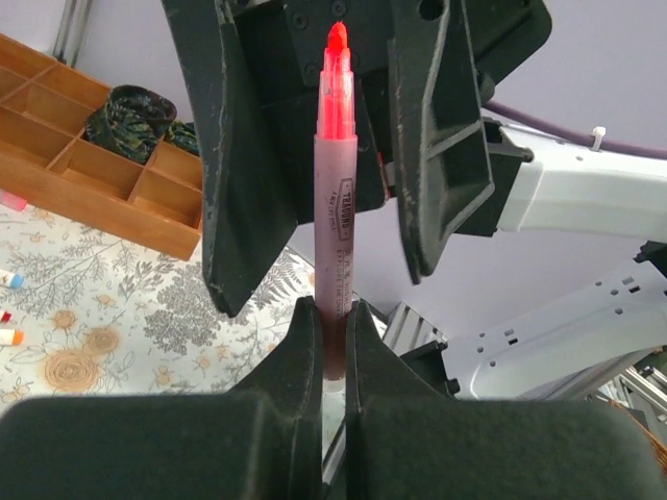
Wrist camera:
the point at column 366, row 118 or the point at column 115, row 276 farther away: point at column 115, row 276
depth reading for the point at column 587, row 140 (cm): 29
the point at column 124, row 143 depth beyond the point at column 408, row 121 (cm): 46
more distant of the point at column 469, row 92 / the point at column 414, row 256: point at column 469, row 92
